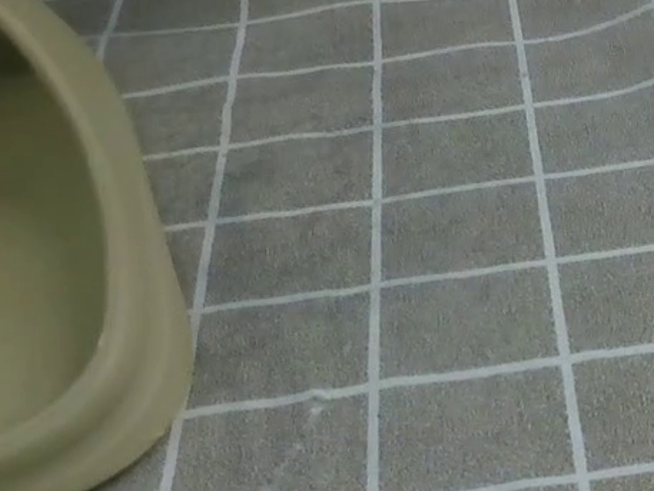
(1) Given point (235, 309) and point (461, 105), return the one farther from the camera.
Solution: That's point (461, 105).
(2) what depth is point (192, 412) at
Round it.
Solution: The camera is 0.30m from point (192, 412).
(3) Estimate the camera's range to point (183, 445). Round it.
Solution: I'd estimate 0.29m.
(4) distance from camera to point (140, 470)? Round it.
Solution: Its depth is about 0.29m.
(5) What distance is point (275, 216) from the camera at? Round it.
Solution: About 0.36m from the camera.
(6) Give the depth of point (59, 72) relative to the camera. Round it.
Solution: I'd estimate 0.34m.
